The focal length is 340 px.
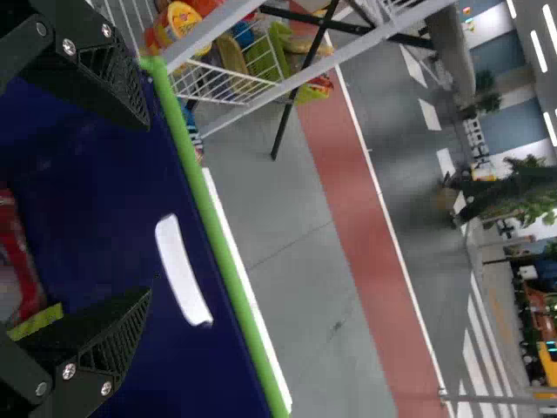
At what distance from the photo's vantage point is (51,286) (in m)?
0.412

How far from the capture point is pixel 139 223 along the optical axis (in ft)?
1.076

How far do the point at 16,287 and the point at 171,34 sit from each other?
1.196 feet

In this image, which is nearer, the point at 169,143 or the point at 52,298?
the point at 169,143

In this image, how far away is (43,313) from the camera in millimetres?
376

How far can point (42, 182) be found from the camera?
15.25 inches

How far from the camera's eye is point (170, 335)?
33.6 cm

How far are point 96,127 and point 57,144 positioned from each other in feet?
0.182

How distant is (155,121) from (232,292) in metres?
0.162

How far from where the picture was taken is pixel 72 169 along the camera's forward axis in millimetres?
360

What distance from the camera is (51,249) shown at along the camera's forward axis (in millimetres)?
400

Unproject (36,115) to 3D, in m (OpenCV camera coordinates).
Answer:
(-0.210, -0.078, 0.290)

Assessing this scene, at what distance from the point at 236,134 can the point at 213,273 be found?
1.070 m

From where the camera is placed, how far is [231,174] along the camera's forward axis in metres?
1.217

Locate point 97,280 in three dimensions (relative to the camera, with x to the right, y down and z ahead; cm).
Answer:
(-20.3, 8.1, 37.4)

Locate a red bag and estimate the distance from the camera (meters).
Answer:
(19, 261), 0.394 meters

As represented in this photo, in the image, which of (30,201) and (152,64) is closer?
(152,64)
